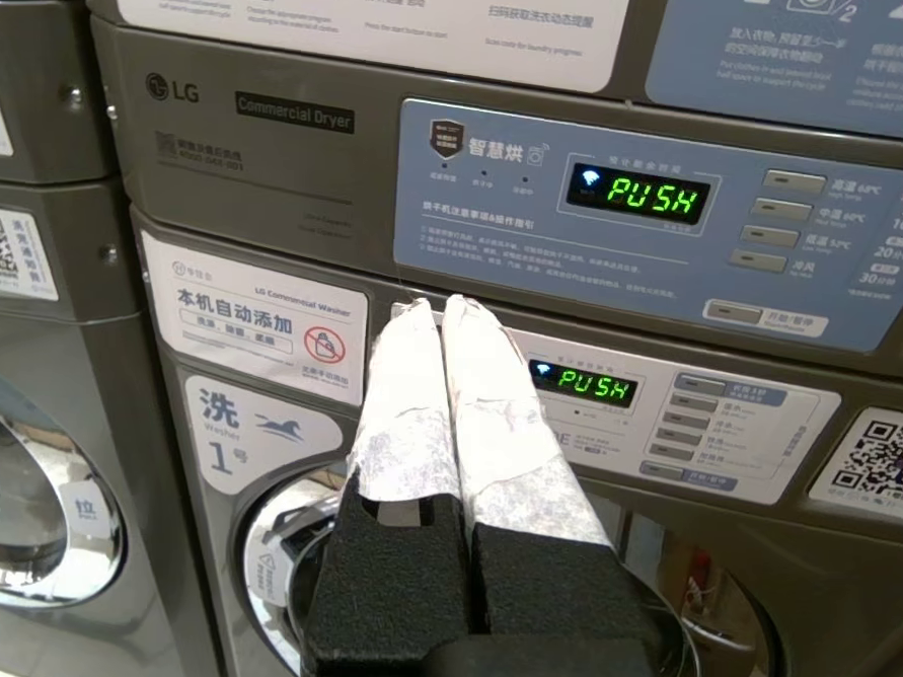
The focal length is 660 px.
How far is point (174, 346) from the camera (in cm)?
54.8
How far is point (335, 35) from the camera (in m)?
0.348
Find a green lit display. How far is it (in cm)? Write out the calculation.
Location: (652, 195)
Opposite edges: (569, 183), (706, 205)
Apparent span = √((706 − 569)² + (205 − 183)²) = 139 px
Real span ≈ 7.1 cm
Depth = focal length × real span ÷ apparent span = 660 × 7.1 ÷ 139 = 33.7 cm
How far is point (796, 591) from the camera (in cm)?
50.2
